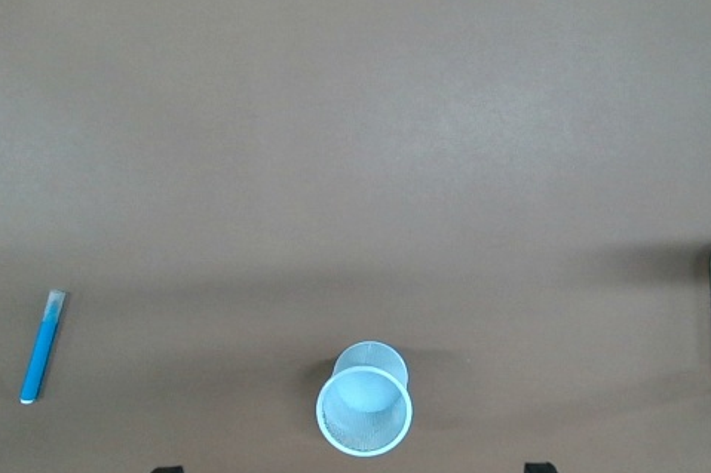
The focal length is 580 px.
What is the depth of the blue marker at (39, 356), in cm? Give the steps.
Actual size ≈ 13.1 cm
Opposite edges: (26, 404), (58, 291)
Apparent size = √((58 − 26)² + (404 − 291)²) = 117 px
Distance from the camera = focal length × actual size ÷ apparent size = 580 × 13.1 ÷ 117 = 64.9 cm
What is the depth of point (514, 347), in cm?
62.8
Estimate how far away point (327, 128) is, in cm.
59.7
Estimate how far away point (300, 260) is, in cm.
61.6
